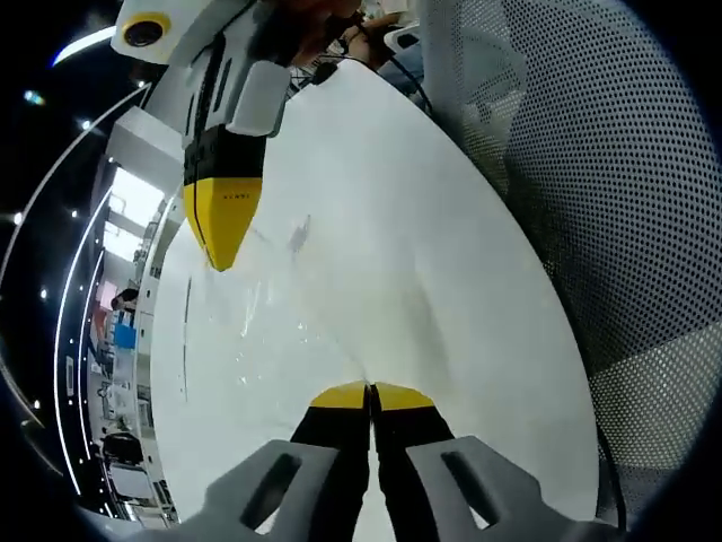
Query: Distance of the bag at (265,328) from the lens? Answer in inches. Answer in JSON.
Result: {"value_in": 9.7}
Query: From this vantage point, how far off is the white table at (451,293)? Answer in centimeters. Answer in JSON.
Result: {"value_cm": 15.7}
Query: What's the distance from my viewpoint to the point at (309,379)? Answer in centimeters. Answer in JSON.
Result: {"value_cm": 19.3}
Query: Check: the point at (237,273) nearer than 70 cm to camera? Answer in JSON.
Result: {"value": true}
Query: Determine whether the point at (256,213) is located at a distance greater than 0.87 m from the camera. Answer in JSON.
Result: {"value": false}
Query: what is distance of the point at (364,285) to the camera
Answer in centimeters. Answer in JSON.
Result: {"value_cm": 19.6}
